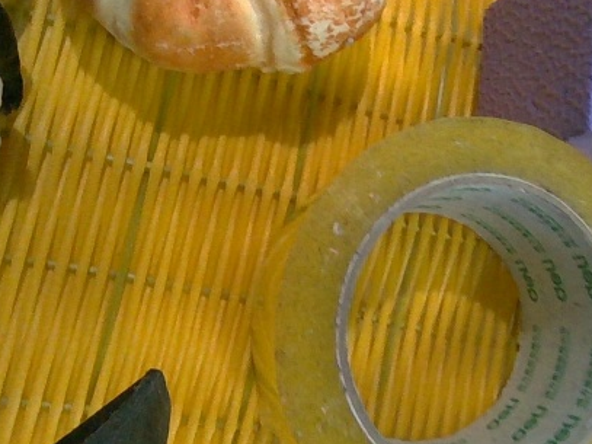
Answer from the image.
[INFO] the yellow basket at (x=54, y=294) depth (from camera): 17.0 centimetres
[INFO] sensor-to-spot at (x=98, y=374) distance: 16.9 centimetres
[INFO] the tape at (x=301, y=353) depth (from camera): 13.0 centimetres
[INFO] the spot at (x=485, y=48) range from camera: 20.1 centimetres
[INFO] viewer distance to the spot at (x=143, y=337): 17.2 centimetres
